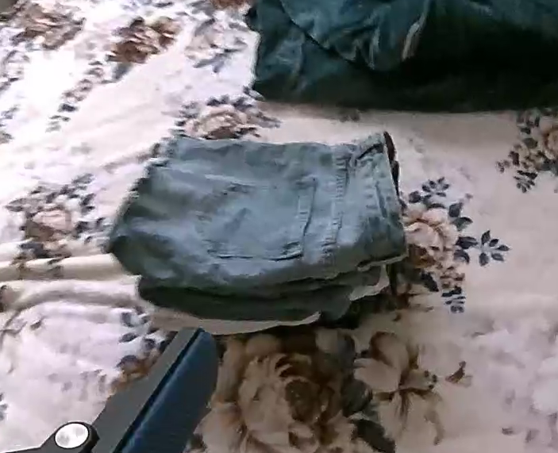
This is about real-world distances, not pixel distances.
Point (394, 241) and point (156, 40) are seventy-three centimetres apart.
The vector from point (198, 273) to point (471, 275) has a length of thirty-two centimetres.
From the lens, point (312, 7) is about seventy-nine centimetres away.
